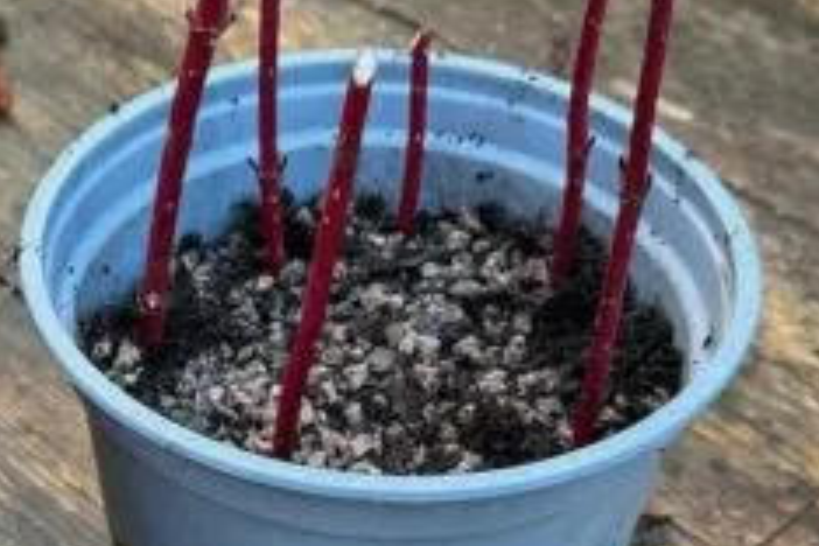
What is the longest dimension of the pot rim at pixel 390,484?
15.3 cm
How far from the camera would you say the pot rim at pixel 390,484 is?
51.0 cm
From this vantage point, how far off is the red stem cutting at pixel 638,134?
54.0 cm
